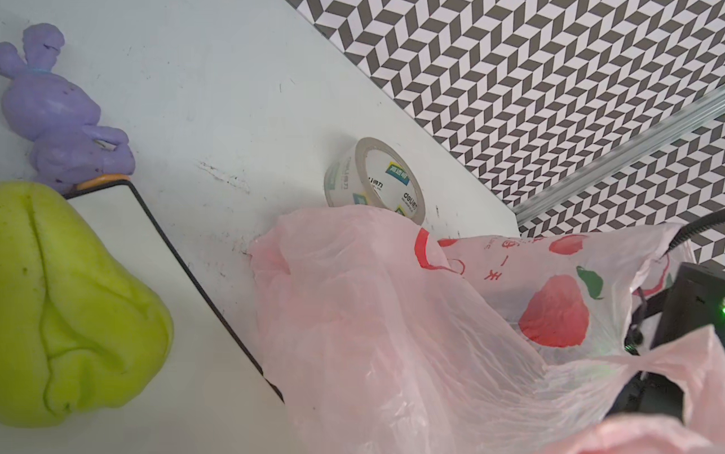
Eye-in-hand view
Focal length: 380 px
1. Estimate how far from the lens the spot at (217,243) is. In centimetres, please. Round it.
31cm
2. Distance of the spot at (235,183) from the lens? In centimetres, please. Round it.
34cm
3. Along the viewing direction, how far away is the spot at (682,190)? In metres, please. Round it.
0.61m
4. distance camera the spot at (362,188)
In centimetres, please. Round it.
38cm
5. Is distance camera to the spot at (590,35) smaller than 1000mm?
yes
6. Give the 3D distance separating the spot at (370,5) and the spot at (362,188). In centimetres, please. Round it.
29cm
